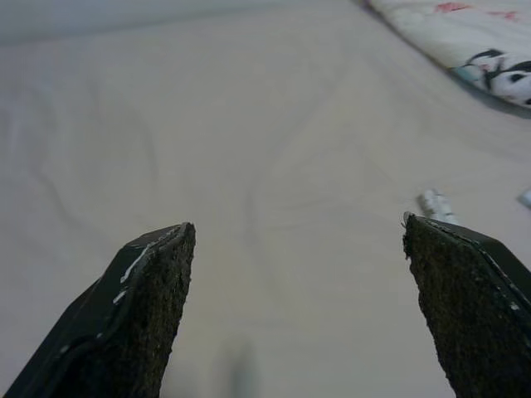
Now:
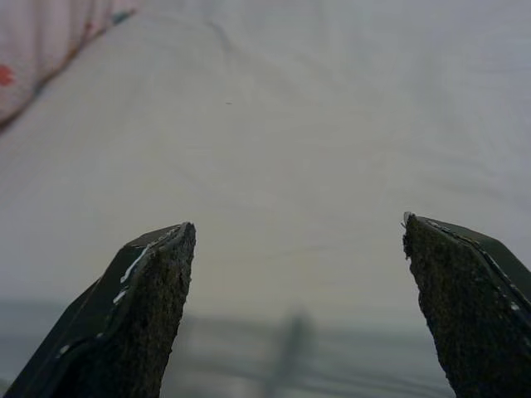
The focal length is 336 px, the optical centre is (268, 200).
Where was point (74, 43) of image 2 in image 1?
out of view
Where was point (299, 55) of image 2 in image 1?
[139, 213]
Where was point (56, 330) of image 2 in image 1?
on the gripper
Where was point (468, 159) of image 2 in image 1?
[280, 319]
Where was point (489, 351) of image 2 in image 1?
on the gripper
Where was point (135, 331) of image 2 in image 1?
on the gripper
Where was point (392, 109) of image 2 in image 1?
[223, 273]
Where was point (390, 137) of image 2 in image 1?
[223, 308]
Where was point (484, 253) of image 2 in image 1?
on the gripper
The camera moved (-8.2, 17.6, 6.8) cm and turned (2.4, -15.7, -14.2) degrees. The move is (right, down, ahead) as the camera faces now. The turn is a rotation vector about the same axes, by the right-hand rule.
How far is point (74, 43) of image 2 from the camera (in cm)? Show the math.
In image 1: out of view, so can't triangulate
Depth by eye ≈ 46.9 cm
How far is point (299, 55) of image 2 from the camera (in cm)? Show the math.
In image 1: (139, 213)
Lens distortion: small
Without the rotation = (139, 213) rotated by (-2.4, 15.7, 14.2) degrees = (235, 207)
Shift in y = 207 - 55 = 152 px
Pixels from centre = 207 - 200 = 7 px
Depth = (focal length × move down - pixels from centre × move ahead) / shift = (336 × 17.6 - 7 × 6.8) / 152 = (5913.6 - 47.6) / 152 = 5866 / 152 = 38.6 cm
